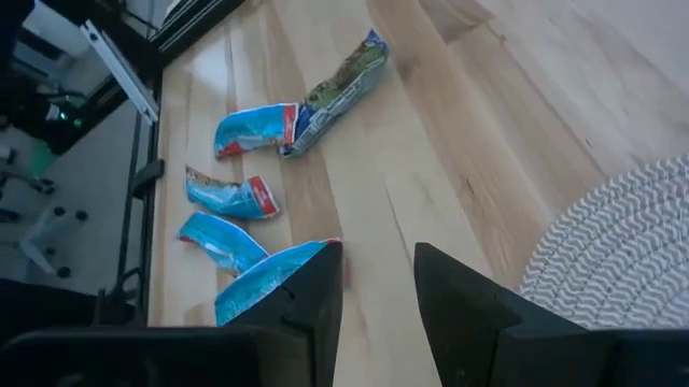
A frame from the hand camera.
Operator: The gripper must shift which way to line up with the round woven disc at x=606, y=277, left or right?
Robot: right
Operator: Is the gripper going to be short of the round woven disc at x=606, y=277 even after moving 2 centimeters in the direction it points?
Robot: yes
